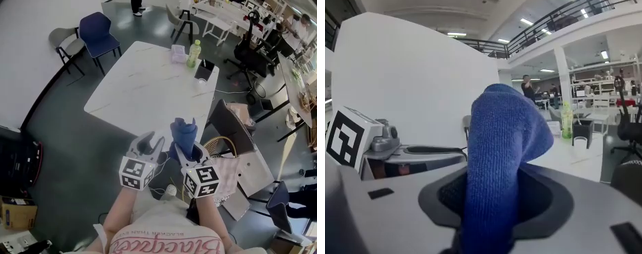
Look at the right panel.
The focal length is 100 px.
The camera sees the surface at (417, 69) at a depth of 1.6 m.
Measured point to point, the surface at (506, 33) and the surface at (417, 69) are 6.8 m apart.
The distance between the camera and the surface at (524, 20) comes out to 3.8 m.
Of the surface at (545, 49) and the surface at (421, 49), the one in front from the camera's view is the surface at (421, 49).
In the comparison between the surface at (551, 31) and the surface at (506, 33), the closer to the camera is the surface at (551, 31).
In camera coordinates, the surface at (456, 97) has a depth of 2.1 m.
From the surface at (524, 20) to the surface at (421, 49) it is 6.2 m.
